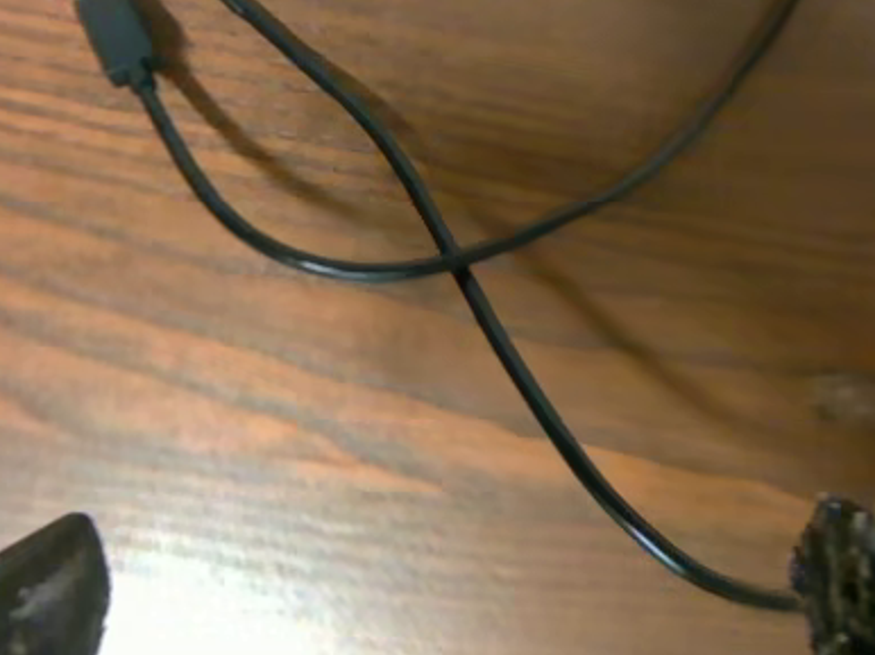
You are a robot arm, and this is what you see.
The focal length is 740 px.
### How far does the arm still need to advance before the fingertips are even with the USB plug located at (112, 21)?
13.4 centimetres

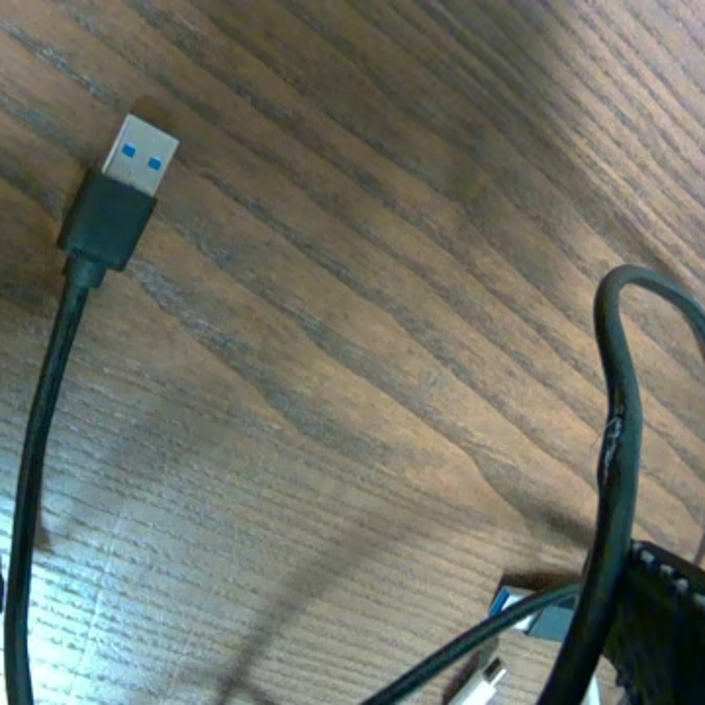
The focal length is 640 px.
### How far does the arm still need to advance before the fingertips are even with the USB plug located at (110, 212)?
5.7 centimetres

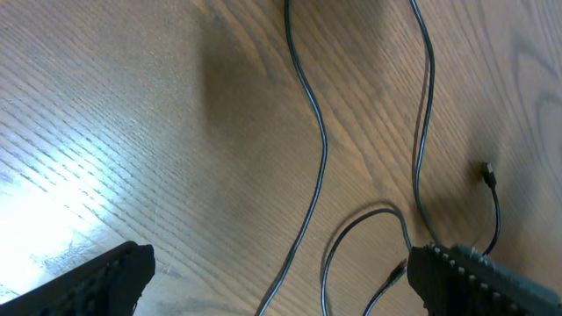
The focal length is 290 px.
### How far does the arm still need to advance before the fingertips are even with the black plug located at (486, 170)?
24.7 centimetres

